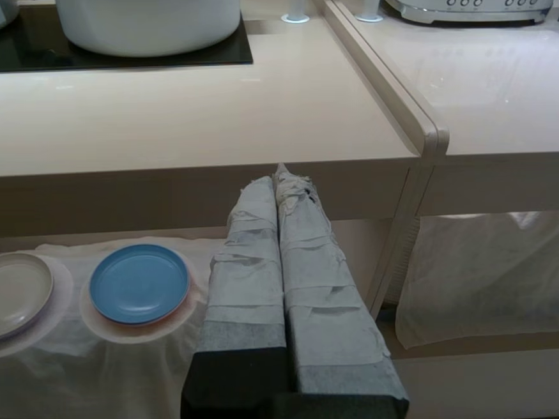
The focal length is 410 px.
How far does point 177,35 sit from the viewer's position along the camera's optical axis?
634 mm

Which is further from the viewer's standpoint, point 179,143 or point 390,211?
point 390,211

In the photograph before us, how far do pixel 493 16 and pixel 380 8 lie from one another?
21.8cm

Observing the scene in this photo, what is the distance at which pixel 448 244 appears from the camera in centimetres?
76.8

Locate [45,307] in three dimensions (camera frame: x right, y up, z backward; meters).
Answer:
(-0.459, -0.193, -0.763)

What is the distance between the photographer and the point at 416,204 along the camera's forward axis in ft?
1.792

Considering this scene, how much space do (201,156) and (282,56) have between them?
1.023ft

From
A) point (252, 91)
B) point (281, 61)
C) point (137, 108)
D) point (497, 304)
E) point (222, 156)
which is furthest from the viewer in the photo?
point (497, 304)

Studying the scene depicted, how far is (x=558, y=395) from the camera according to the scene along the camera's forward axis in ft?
3.442

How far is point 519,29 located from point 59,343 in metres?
1.072

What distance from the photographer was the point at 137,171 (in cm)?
44.0

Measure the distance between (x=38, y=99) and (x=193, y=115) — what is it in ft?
0.742

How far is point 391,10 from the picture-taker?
0.905m

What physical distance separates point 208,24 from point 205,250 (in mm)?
480

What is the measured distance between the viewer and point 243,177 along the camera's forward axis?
18.23 inches

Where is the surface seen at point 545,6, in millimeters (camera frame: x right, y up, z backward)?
(510, 392, -837)

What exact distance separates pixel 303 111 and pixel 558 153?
12.04 inches

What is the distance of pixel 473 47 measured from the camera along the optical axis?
0.760 m

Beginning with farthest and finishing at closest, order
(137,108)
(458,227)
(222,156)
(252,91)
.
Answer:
(458,227) > (252,91) > (137,108) > (222,156)

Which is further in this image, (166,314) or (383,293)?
(166,314)

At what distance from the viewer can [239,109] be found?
548mm

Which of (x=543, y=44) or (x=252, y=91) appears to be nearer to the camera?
(x=252, y=91)

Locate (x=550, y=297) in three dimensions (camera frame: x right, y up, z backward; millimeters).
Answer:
(557, -183, -899)
